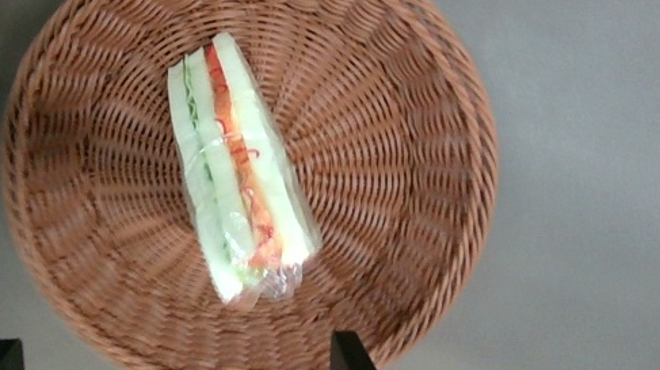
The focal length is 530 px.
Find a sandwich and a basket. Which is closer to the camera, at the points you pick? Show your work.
Sandwich: at (231, 171), depth ≈ 26.3 cm
Basket: at (90, 68), depth ≈ 32.3 cm
Compare the depths: 26.3 < 32.3
Closer: sandwich
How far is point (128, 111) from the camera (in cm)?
34.1
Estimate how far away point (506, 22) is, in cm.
33.7
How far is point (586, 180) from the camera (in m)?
0.36
